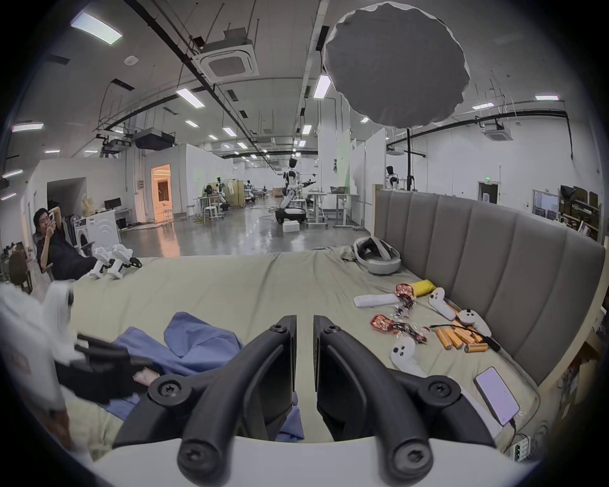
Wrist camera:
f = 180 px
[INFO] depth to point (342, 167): 387.7 cm
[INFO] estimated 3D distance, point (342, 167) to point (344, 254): 351.6 cm
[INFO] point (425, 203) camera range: 59.6 cm
